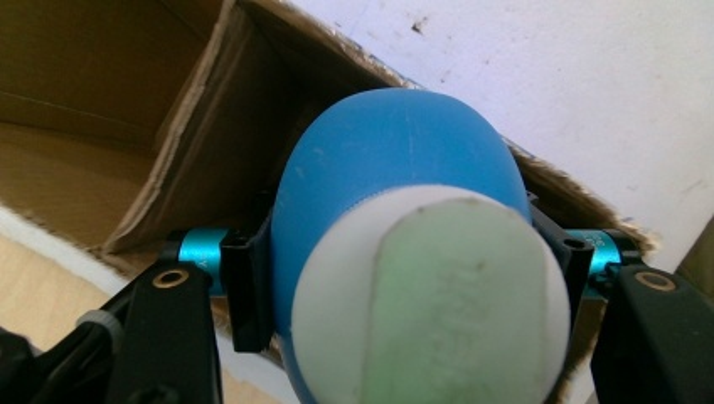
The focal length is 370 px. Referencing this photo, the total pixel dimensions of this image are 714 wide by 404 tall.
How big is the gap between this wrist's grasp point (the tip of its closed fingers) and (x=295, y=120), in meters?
0.169

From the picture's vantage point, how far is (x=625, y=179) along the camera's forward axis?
0.871 ft

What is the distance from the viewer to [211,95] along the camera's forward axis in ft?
0.410

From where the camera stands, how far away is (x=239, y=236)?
0.087m

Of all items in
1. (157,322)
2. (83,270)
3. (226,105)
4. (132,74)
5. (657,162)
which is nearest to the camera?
(157,322)

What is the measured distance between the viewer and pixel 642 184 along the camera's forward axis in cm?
26.5

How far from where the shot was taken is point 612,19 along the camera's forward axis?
10.17 inches

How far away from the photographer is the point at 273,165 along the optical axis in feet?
0.875

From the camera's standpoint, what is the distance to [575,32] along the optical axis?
26.0 cm

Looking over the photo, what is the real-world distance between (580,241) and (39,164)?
0.192 m

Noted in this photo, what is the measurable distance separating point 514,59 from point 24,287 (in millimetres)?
438

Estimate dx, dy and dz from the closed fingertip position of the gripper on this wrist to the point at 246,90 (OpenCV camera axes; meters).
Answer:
(-0.056, -0.054, 0.038)

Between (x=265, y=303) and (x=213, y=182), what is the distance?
3.83 inches

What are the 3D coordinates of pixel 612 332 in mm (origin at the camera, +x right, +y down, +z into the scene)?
(50, 26, 71)

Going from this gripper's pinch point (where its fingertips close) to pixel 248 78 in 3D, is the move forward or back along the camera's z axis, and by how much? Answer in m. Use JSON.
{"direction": "forward", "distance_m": 0.034}

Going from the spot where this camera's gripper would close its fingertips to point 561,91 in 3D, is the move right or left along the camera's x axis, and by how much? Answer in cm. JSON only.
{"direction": "right", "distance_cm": 13.8}

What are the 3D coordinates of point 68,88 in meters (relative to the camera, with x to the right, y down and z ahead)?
(-0.150, -0.059, 0.188)

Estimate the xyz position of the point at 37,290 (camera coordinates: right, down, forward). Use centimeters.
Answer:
(-27.3, 7.6, 31.0)

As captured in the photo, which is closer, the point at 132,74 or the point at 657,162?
the point at 132,74

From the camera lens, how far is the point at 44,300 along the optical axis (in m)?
0.311

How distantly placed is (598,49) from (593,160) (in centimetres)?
7.9

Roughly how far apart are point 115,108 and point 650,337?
0.271 m

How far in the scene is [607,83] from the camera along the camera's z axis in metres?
0.261

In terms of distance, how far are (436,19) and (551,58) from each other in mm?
87

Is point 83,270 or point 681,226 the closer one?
point 681,226

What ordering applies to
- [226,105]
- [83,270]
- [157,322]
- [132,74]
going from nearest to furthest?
[157,322], [226,105], [132,74], [83,270]
